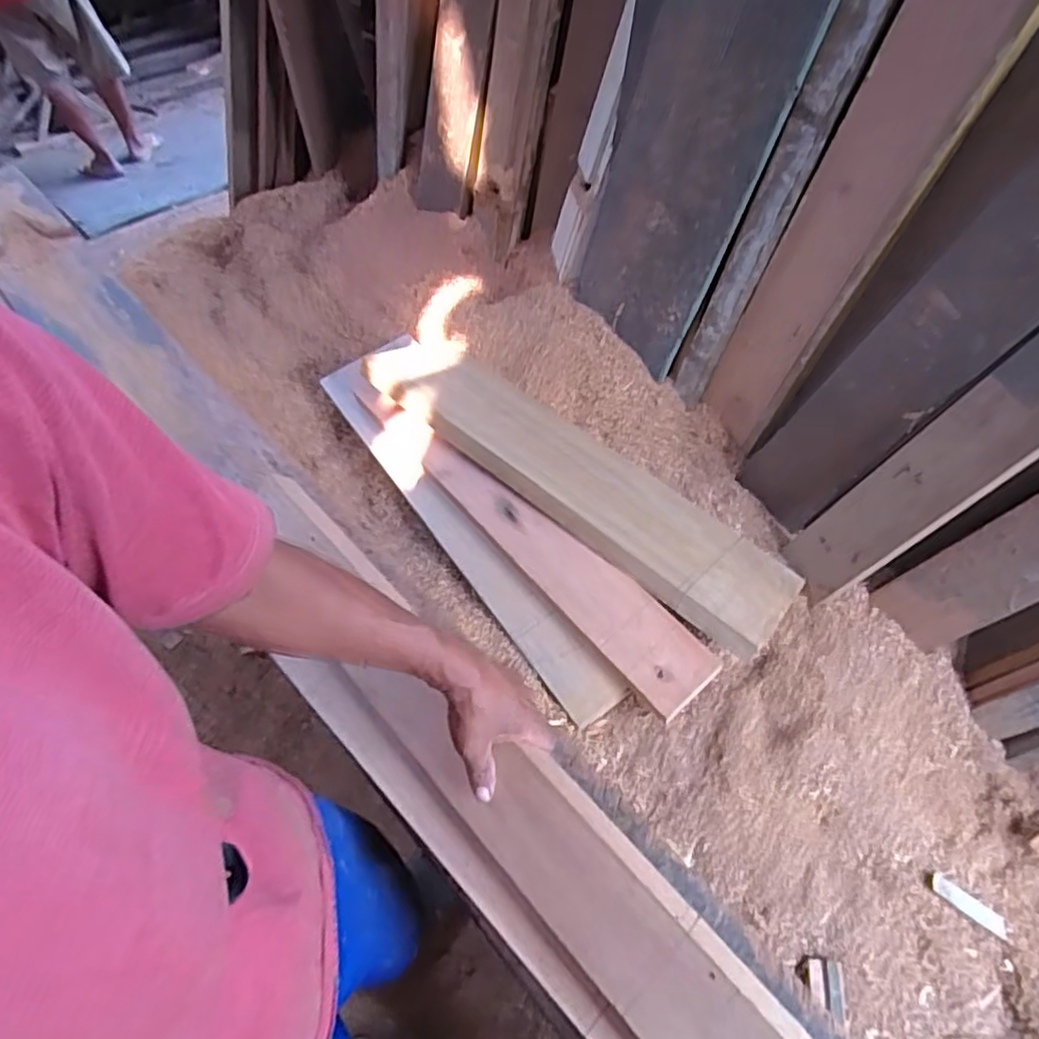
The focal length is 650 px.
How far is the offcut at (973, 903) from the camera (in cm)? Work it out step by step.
Edge pixels: (930, 878), (1007, 933)
Physical size: about 11.8 cm
Size in pixels = sqrt((1007 - 930)^2 + (933 - 878)^2) = 95 px
Depth = focal length * physical size / size in pixels = 650 * 11.8 / 95 = 80.7 cm
